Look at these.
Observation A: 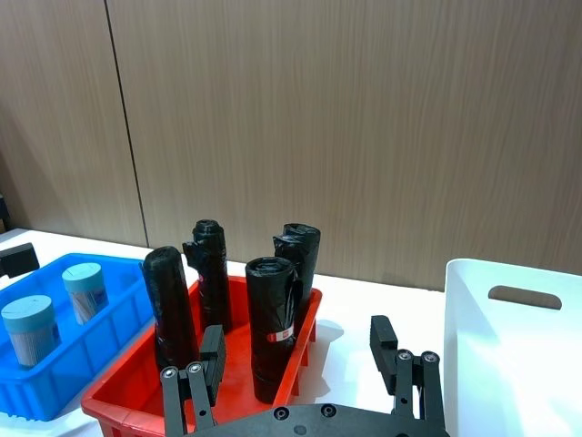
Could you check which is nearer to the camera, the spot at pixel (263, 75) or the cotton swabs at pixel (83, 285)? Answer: cotton swabs at pixel (83, 285)
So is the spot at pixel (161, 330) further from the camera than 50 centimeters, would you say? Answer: no
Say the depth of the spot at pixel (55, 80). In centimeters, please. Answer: 68.4
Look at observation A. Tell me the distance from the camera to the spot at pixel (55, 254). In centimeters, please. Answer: 74.4
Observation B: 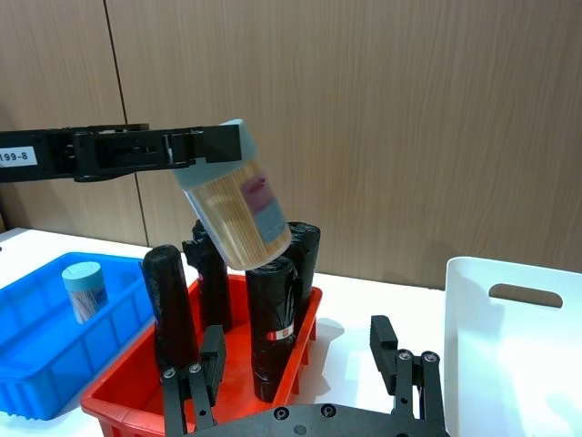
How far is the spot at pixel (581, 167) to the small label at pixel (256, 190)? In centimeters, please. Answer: 49.6
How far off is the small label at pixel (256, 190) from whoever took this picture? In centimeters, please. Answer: 20.8
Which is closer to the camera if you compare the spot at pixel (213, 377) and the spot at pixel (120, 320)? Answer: spot at pixel (213, 377)
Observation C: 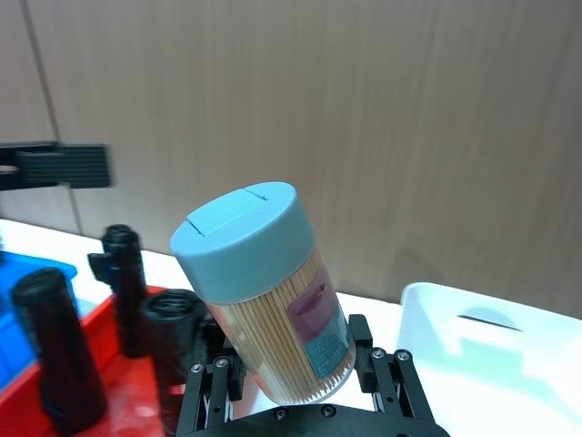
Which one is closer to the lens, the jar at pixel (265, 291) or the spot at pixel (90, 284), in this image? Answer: jar at pixel (265, 291)
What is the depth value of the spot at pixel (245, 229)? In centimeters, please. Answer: 10.3
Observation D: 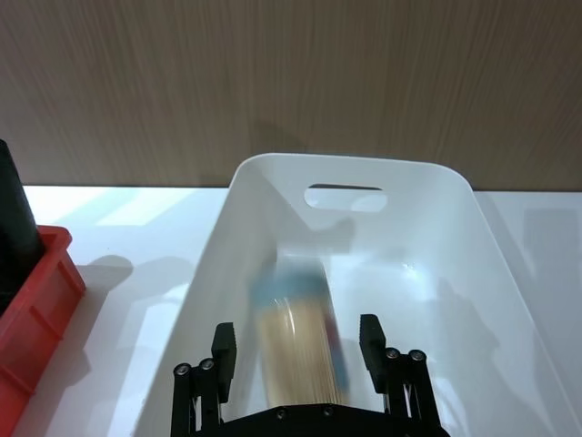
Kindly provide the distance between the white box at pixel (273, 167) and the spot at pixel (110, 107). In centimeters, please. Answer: 22.7
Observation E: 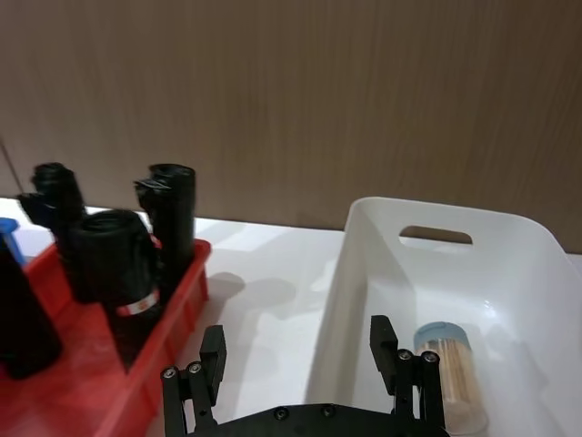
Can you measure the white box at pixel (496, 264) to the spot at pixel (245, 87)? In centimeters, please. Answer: 37.3
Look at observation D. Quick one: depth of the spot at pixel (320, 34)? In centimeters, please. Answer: 36.0
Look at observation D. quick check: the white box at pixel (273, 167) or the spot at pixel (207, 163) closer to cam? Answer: white box at pixel (273, 167)
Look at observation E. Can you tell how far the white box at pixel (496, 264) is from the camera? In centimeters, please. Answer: 39.6
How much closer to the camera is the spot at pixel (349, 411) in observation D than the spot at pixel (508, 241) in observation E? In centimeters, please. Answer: 27.2
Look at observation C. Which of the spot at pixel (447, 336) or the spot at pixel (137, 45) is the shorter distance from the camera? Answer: spot at pixel (447, 336)
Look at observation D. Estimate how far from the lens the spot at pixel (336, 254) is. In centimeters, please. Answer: 38.2
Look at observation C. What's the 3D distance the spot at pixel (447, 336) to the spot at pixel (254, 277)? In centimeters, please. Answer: 37.6
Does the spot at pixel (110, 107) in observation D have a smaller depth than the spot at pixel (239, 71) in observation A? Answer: yes
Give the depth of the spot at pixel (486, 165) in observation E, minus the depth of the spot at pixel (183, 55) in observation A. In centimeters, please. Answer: -12.0
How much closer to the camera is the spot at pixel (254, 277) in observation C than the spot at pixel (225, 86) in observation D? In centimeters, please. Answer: 29.3
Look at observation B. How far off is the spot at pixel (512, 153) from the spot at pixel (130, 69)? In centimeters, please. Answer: 63.3
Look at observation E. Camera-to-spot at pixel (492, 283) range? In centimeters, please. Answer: 40.5
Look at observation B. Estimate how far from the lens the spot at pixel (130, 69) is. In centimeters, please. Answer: 63.0
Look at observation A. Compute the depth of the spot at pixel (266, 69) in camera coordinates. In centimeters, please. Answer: 56.0
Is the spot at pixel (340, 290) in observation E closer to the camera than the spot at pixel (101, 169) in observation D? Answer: yes
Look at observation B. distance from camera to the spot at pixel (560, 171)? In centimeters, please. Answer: 48.8
